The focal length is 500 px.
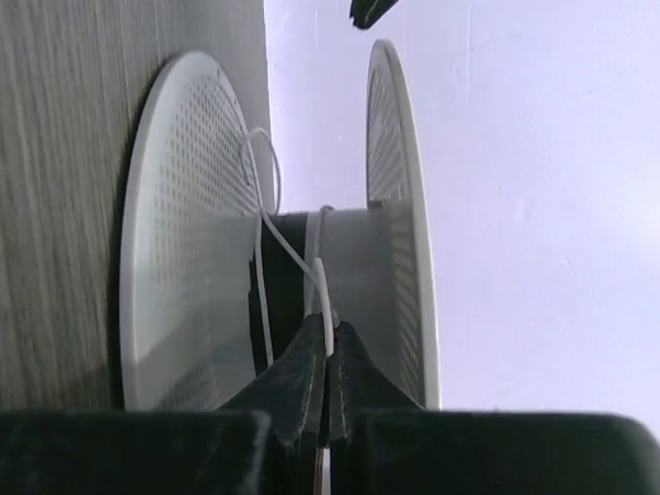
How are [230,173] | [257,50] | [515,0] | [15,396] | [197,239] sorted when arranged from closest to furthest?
[15,396] → [197,239] → [230,173] → [257,50] → [515,0]

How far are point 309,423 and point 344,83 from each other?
13.94 inches

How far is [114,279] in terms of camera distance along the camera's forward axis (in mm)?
111

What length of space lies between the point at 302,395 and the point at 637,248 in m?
0.40

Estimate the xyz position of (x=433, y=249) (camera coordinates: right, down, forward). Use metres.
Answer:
(0.083, 0.002, 0.398)

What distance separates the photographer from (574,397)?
15.96 inches

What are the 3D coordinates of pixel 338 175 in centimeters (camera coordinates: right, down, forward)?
(0.7, -5.7, 39.7)

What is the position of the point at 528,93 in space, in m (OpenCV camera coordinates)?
(0.154, -0.119, 0.386)

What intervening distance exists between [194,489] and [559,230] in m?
0.41

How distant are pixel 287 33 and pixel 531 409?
0.36 m

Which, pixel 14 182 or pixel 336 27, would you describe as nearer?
pixel 14 182

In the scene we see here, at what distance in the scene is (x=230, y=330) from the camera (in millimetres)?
169

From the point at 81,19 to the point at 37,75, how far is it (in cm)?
2.3

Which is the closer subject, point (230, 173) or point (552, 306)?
point (230, 173)

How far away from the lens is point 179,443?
1.29 inches

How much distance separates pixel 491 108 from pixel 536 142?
1.74 inches

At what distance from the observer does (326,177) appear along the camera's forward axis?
1.303ft

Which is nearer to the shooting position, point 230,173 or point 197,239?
point 197,239

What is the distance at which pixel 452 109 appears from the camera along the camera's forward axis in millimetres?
389

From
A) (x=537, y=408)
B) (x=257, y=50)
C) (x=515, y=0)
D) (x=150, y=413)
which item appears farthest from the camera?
(x=537, y=408)

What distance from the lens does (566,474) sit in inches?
1.23

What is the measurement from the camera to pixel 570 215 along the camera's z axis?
393mm

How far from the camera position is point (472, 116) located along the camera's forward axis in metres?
0.39
